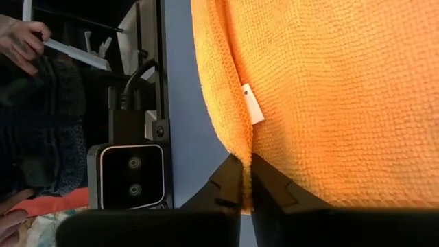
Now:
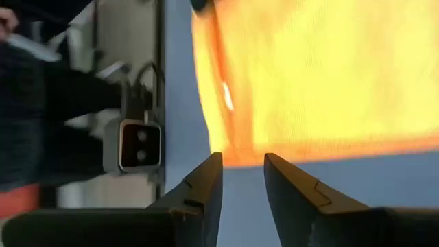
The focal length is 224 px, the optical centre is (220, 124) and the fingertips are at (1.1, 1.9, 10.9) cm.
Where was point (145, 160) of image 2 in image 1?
[141, 196]
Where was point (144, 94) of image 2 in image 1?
[140, 103]
